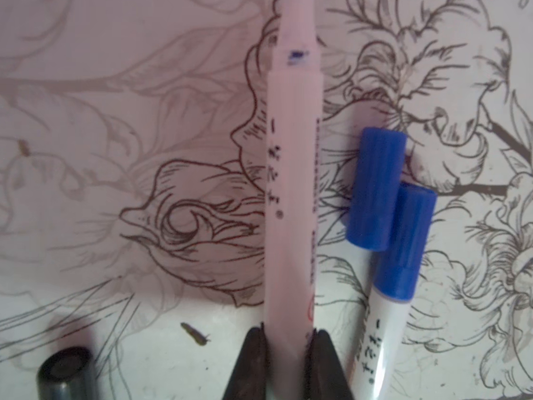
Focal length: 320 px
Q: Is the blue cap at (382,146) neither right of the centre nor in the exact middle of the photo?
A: No.
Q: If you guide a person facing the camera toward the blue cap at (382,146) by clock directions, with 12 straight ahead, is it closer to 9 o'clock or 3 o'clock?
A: 9 o'clock.
